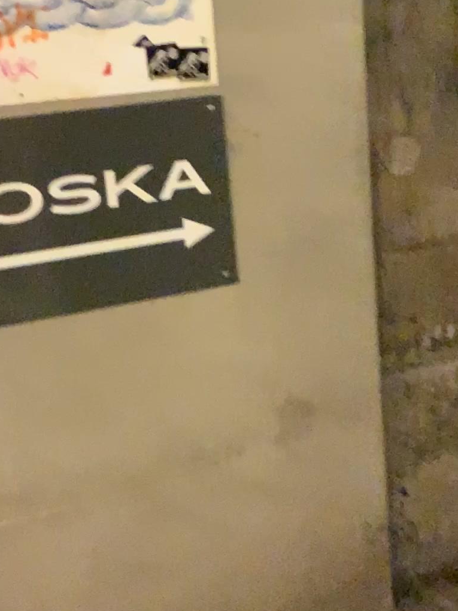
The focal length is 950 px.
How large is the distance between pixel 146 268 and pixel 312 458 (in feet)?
1.98

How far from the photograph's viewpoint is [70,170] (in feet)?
6.01

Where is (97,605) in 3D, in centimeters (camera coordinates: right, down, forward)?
(-28, 64, 205)

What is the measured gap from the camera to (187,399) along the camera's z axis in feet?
6.67

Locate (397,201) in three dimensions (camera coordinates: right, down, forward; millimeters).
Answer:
(392, -241, 2216)

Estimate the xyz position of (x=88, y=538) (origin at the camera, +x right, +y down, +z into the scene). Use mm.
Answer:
(-295, 487, 2013)

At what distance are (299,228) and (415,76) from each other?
0.47m

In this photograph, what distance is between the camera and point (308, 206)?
2045mm

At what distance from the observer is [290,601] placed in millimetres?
2248

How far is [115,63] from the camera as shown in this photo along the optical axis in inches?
71.5

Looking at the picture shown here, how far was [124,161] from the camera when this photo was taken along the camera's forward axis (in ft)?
6.12

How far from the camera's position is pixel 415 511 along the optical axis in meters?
2.41

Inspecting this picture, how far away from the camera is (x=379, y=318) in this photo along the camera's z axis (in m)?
2.20

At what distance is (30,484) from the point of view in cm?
194
